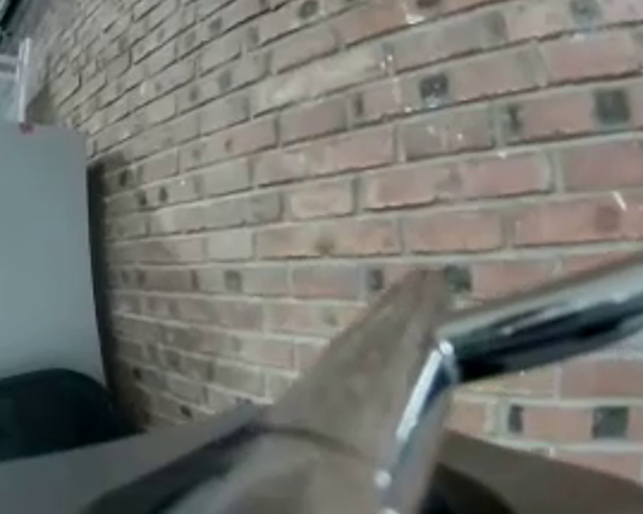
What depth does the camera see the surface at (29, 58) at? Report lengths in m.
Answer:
0.969 m
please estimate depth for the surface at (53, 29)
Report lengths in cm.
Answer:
101.2 cm
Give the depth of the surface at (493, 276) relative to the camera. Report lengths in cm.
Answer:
40.1 cm
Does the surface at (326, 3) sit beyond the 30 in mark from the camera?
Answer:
no
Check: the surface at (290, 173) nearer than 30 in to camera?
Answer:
yes
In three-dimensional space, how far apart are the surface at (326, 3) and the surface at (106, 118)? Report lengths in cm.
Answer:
65.6 cm
